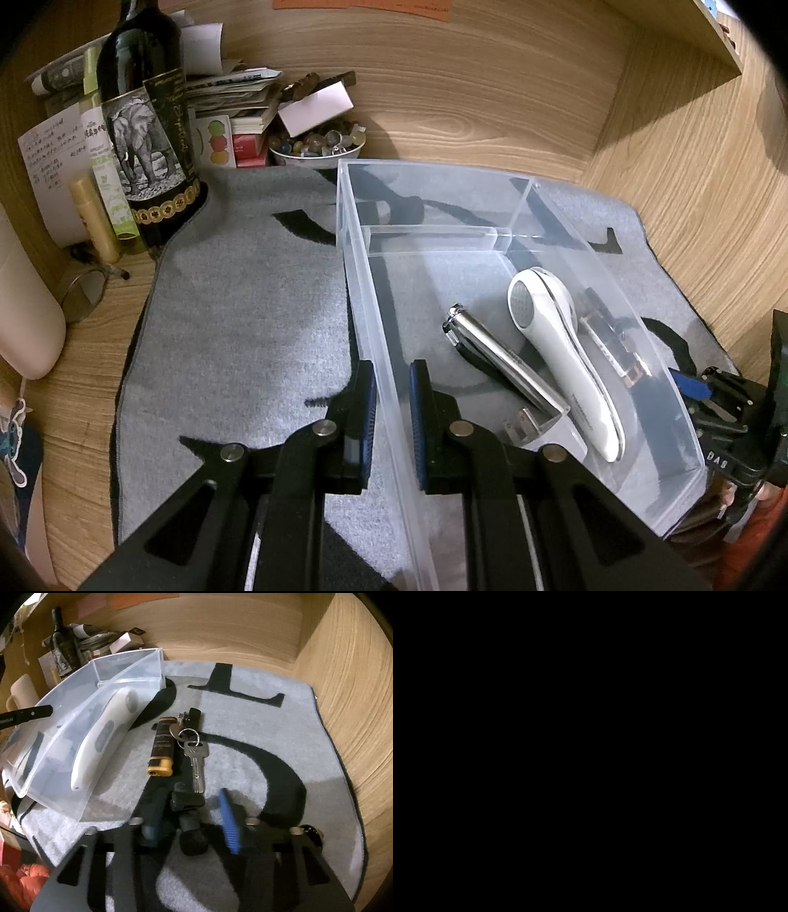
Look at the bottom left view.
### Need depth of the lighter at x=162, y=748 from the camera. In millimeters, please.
The lighter at x=162, y=748 sits about 146 mm away.

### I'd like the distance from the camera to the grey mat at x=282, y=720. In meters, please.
Estimated at 0.188 m.

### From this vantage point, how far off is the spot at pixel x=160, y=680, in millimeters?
It's 231 mm away.

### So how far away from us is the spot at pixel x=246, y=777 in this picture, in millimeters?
It's 135 mm away.

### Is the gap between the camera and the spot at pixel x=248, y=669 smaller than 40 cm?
Yes

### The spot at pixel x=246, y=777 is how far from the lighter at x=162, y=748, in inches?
They're about 3.3 in apart.

